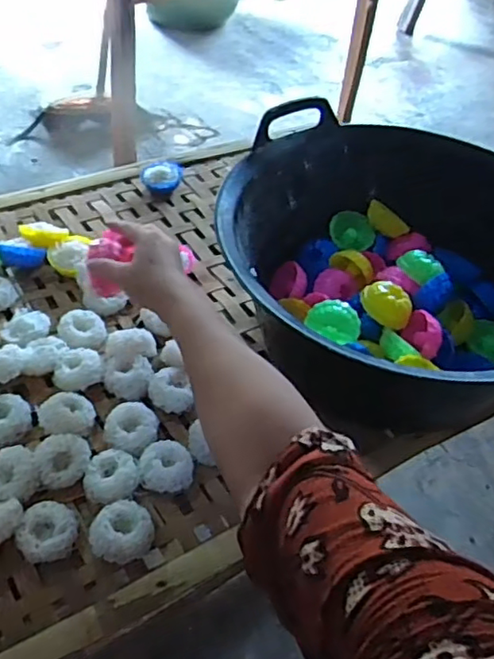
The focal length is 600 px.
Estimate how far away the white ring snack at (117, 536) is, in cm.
53.6
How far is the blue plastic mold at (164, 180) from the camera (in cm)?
95.1
